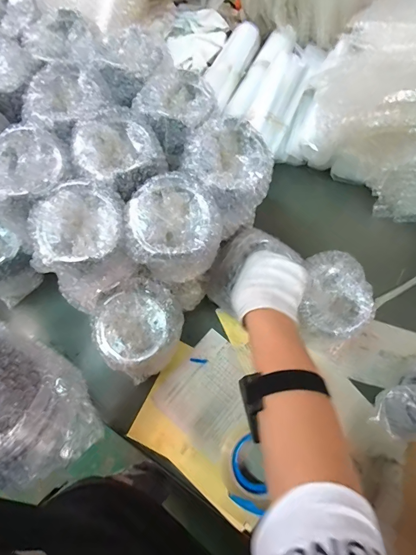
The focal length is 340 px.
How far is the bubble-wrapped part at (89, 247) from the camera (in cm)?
43.8
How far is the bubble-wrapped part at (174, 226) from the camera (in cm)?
44.5
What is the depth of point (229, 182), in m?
0.418
